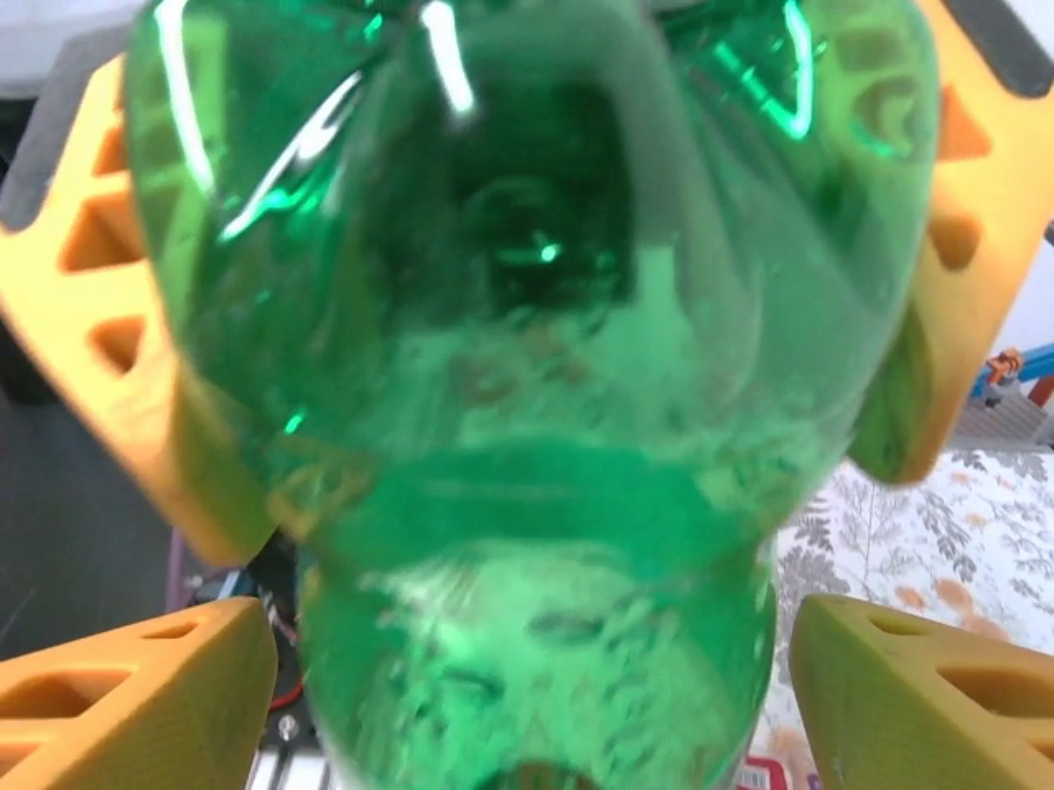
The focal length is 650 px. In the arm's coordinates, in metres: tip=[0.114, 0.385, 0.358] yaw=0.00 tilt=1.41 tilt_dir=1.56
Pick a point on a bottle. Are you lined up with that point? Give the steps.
Bottle: at (527, 412)
Spot straight below the gripper: (532, 629)
Offset right in the image ≈ -0.004 m
Offset up in the image ≈ -0.012 m (measured parallel to the ground, though from here the point appears above the landing spot)
Image right, in the arm's axes = (cos(yaw), sin(yaw)) = (cos(0.00), sin(0.00)) = (1.000, 0.000)
Image up, in the arm's axes = (-sin(yaw), cos(yaw)) = (0.000, 1.000)
Move = offset right * image right + offset up * image up = -0.004 * (1.000, 0.000) + (-0.012) * (0.000, 1.000) = (-0.004, -0.012) m
Target = tip + move = (0.114, 0.385) + (-0.004, -0.012) = (0.110, 0.373) m
Distance to move = sqrt((-0.004)^2 + (-0.012)^2) = 0.013 m
Lined up (within 0.02 m)? 0.013 < 0.02, so yes
